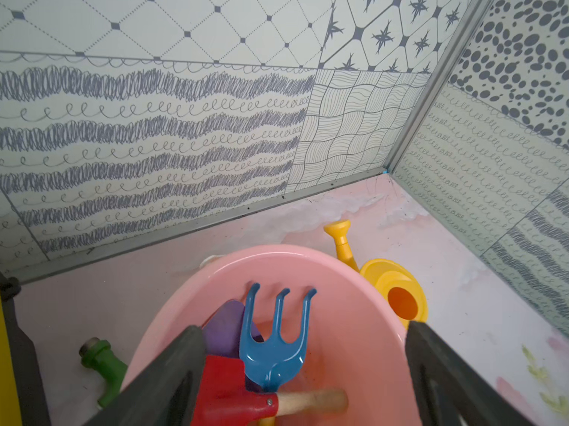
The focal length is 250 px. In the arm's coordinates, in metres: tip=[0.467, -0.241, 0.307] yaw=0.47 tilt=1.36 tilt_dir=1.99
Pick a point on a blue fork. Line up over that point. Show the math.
Blue fork: pixel (273, 359)
Spot straight below the gripper: below the image
Gap right in the image ~ 0.007 m
Gap up in the image ~ 0.056 m
Image right, in the arm's axes = (cos(yaw), sin(yaw)) = (cos(0.47), sin(0.47)) = (0.892, 0.453)
Image up, in the arm's axes = (-sin(yaw), cos(yaw)) = (-0.453, 0.892)
Move = gap right * image right + gap up * image up = 0.007 * (0.892, 0.453) + 0.056 * (-0.453, 0.892) = (-0.019, 0.053) m
Target = tip + move = (0.467, -0.241) + (-0.019, 0.053) = (0.448, -0.188) m
Distance to move = sqrt((-0.019)**2 + 0.053**2) = 0.056 m
Lined up before moving (within 0.02 m)? 0.056 >= 0.02, so no
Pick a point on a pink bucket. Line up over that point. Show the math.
Pink bucket: pixel (356, 361)
Spot straight below the gripper: below the image
Gap right in the image ~ 0.094 m
Gap up in the image ~ 0.060 m
Image right, in the arm's axes = (cos(yaw), sin(yaw)) = (cos(0.47), sin(0.47)) = (0.892, 0.453)
Image up, in the arm's axes = (-sin(yaw), cos(yaw)) = (-0.453, 0.892)
Move = gap right * image right + gap up * image up = 0.094 * (0.892, 0.453) + 0.060 * (-0.453, 0.892) = (0.057, 0.096) m
Target = tip + move = (0.467, -0.241) + (0.057, 0.096) = (0.524, -0.145) m
Distance to move = sqrt(0.057**2 + 0.096**2) = 0.112 m
Lined up before moving (within 0.02 m)? 0.112 >= 0.02, so no
